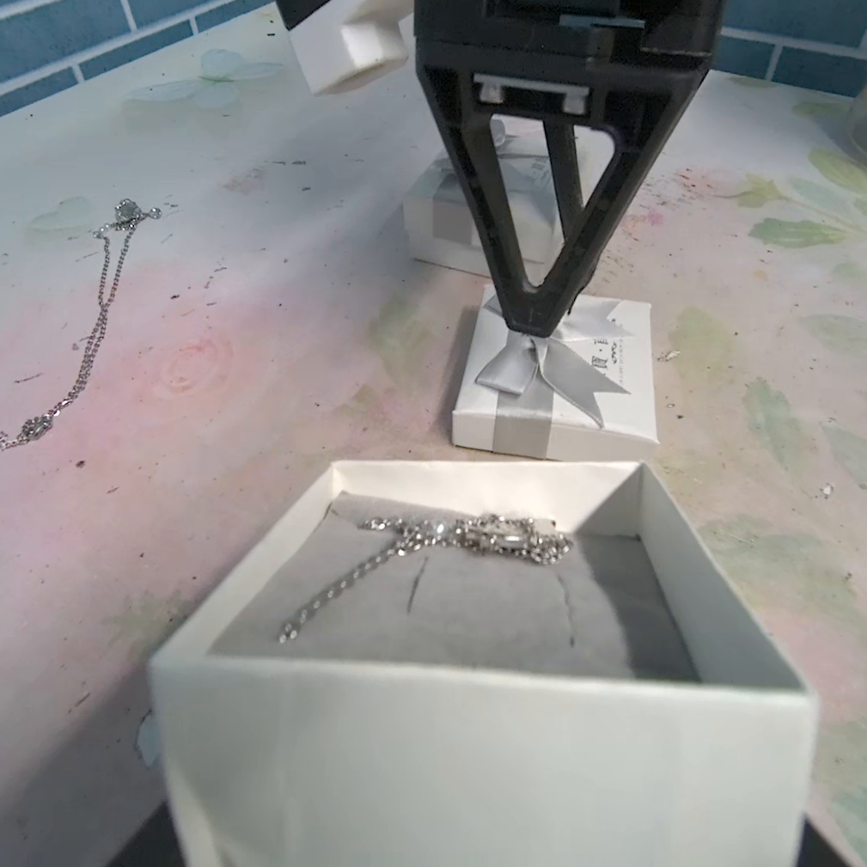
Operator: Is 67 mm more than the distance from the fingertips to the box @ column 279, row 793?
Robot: yes
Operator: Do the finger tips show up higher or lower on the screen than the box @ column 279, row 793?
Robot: higher
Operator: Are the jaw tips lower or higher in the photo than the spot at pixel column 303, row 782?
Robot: higher
